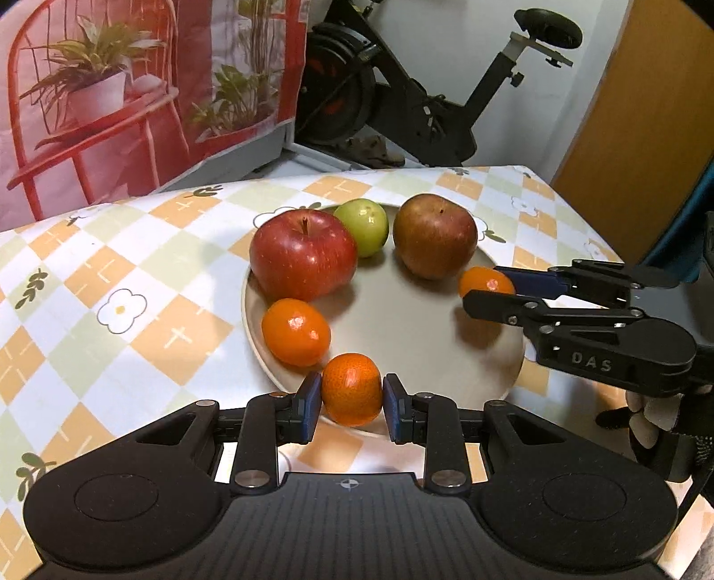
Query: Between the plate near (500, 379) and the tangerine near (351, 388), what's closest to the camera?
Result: Should be the tangerine.
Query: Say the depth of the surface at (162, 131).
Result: The depth is 25.3 in.
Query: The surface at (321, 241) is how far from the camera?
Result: The camera is 7.6 in from the surface at (321, 241).
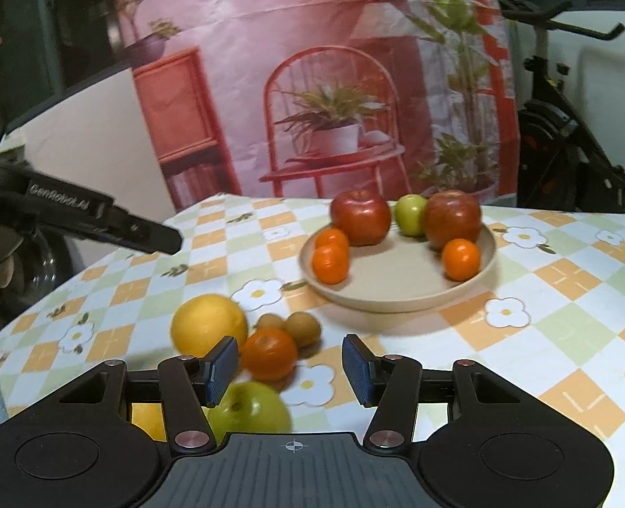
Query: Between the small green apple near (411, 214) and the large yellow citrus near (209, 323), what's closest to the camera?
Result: Should be the large yellow citrus.
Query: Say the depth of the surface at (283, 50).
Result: The depth is 31.5 in.
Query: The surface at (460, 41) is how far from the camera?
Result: The camera is 33.6 in from the surface at (460, 41).
